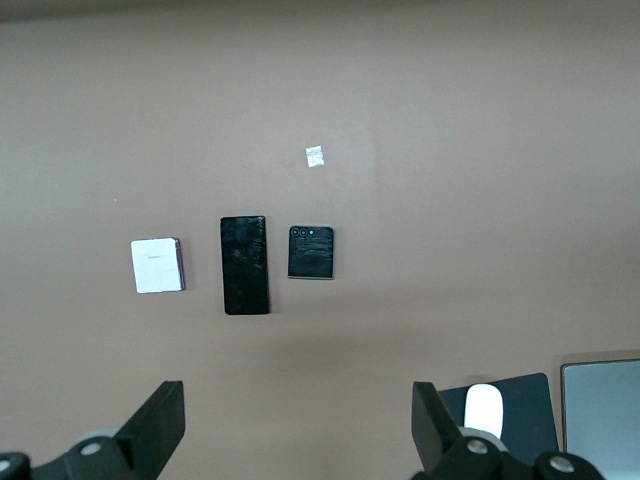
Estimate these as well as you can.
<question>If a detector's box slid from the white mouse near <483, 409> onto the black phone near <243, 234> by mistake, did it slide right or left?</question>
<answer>Left.</answer>
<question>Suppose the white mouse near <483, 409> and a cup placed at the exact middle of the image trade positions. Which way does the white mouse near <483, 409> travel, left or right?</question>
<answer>Left.</answer>
